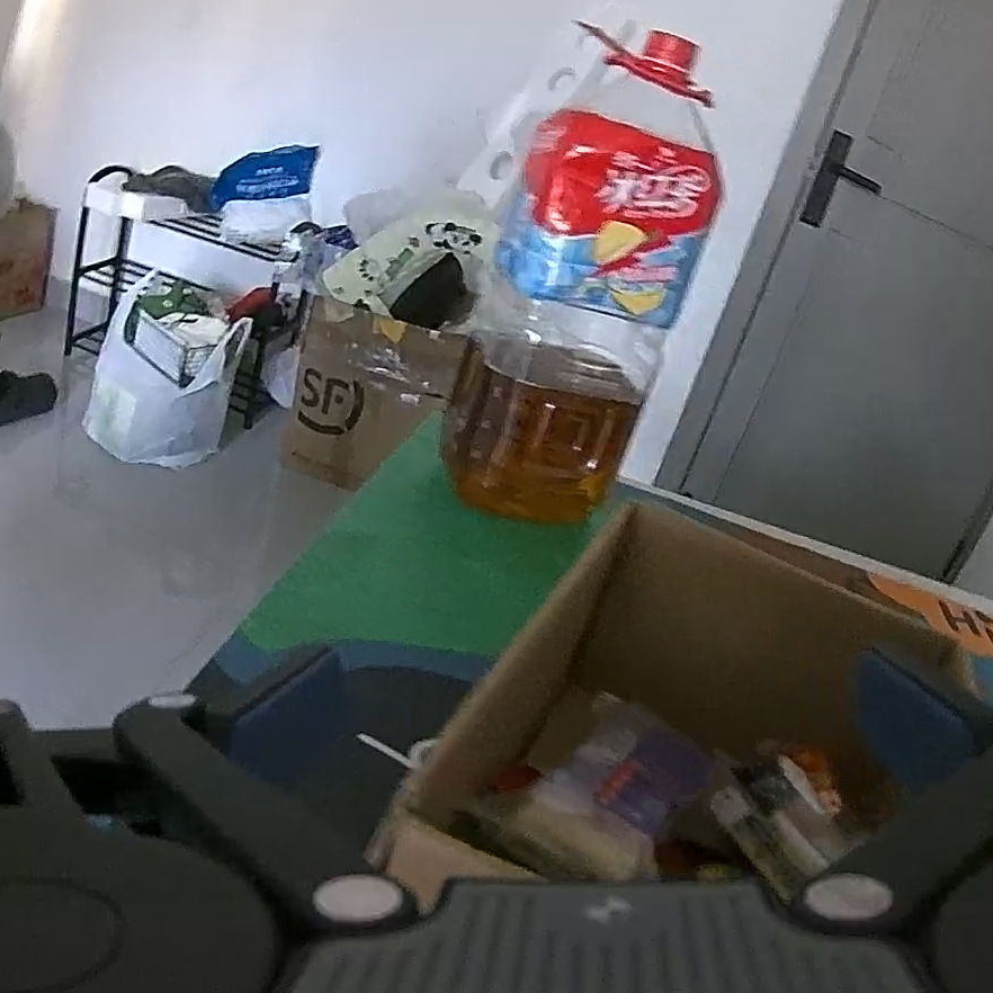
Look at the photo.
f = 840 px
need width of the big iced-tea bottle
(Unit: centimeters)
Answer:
10.7 cm
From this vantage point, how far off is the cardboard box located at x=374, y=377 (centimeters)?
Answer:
171.1 cm
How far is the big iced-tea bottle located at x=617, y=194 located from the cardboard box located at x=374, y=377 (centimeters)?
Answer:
138.0 cm
